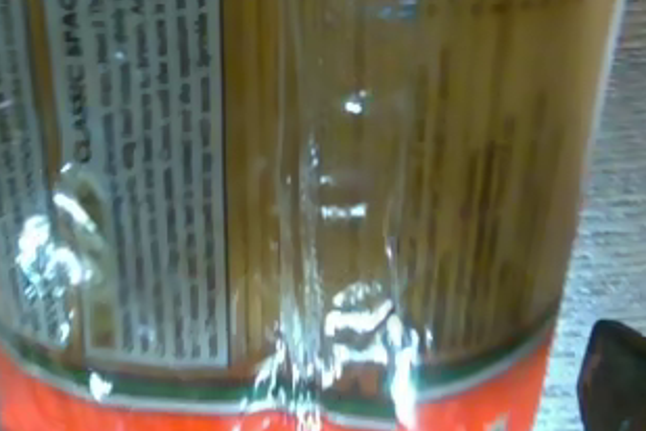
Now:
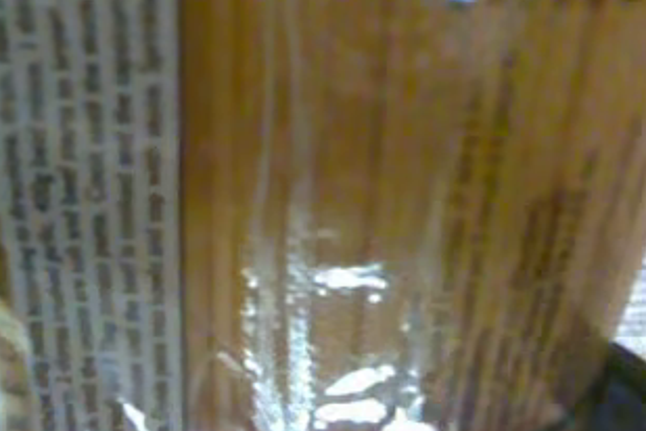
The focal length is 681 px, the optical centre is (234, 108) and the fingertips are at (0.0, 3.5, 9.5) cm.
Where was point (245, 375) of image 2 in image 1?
[272, 292]
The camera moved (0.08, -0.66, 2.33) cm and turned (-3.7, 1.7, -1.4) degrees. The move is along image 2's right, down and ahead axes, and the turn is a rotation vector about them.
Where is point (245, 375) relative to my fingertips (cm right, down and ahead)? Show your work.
Match in image 1: (272, 292)
Lens distortion: small
Corrected for the turn = (272, 292) rotated by (3.7, -1.7, 1.4) degrees = (247, 246)
Parallax in y = 246 − 375 = -129 px
Pixels from centre = 246 − 108 = 138 px
Depth = (focal length × move down − pixels from centre × move ahead) / parallax = (681 × (-0.66) − 138 × 2.33) / (-129) = (-449.46 − 321.54) / (-129) = -771 / (-129) = 6.0 cm
Right of the camera = (x − centre x) × depth / focal length = (245 − 234) × 6.0 / 681 = 0.1 cm
Down from the camera = (y − centre y) × depth / focal length = (375 − 108) × 6.0 / 681 = 2.4 cm
Offset = (right, down, depth) − fingertips = (0.1, 2.4, 6.0) − (0.0, 3.5, 9.5) = (0.1, -1.1, -3.5) cm
Between the fingers? no
